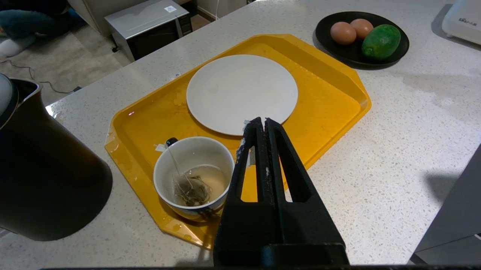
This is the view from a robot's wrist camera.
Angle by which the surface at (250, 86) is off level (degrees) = 2
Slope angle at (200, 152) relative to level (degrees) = 76
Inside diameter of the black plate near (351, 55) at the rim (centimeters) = 18.7
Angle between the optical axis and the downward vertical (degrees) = 35
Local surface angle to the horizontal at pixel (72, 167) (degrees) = 86
